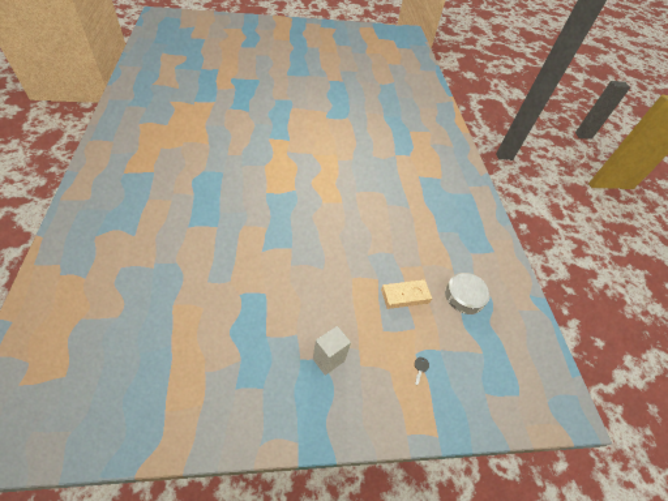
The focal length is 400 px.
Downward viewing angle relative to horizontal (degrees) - 52 deg
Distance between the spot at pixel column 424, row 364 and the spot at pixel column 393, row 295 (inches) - 5.7 inches
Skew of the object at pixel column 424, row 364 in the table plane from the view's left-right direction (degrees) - 77 deg
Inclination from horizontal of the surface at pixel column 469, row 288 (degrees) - 0 deg
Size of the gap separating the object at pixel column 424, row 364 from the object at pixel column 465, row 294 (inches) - 5.2 inches
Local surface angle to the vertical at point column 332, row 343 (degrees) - 89 deg
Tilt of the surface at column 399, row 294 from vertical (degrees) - 90 deg
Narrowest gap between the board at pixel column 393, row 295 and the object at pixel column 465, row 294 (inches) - 1.5 inches
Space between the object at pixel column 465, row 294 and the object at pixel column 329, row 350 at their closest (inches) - 10.0 inches
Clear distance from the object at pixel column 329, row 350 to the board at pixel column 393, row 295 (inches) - 5.4 inches
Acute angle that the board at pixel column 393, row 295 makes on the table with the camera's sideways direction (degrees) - 12 deg
